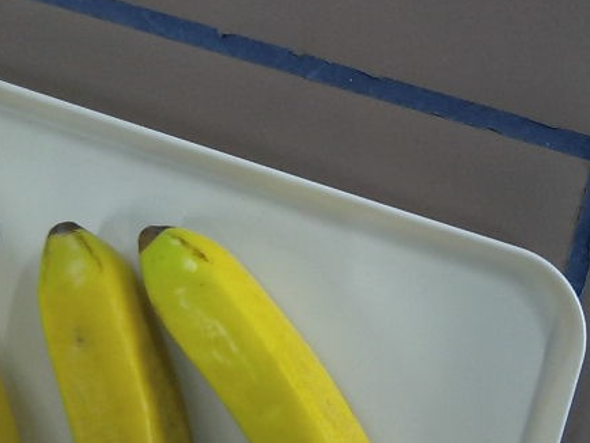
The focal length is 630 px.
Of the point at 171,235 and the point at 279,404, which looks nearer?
the point at 279,404

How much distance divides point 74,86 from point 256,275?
0.108 meters

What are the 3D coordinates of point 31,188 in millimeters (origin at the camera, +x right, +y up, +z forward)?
(-105, 13, 263)

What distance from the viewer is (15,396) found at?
0.259 meters

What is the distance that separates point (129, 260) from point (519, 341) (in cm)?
15.8

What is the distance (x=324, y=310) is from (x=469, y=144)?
0.090 m

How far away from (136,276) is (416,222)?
110 mm

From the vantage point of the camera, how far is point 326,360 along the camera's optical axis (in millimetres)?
250

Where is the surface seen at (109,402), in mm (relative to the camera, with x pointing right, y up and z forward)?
(-63, -62, 223)

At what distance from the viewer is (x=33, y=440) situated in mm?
258

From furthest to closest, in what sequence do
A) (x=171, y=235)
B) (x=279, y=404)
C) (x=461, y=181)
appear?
1. (x=461, y=181)
2. (x=171, y=235)
3. (x=279, y=404)

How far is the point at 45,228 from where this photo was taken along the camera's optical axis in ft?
0.858

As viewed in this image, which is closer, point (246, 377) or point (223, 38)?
point (246, 377)

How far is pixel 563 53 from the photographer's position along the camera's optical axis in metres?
0.254

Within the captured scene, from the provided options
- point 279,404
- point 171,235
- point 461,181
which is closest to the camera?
point 279,404

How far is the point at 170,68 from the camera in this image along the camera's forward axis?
0.866 feet

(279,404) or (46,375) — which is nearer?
(279,404)

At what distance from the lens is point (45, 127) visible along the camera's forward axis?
263mm

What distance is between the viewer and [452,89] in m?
0.256

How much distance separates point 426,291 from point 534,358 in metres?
0.050

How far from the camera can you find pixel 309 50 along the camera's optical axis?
0.261 meters

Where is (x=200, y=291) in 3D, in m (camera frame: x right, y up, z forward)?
(-0.032, -0.024, 0.222)

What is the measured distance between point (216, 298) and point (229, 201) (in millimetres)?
50
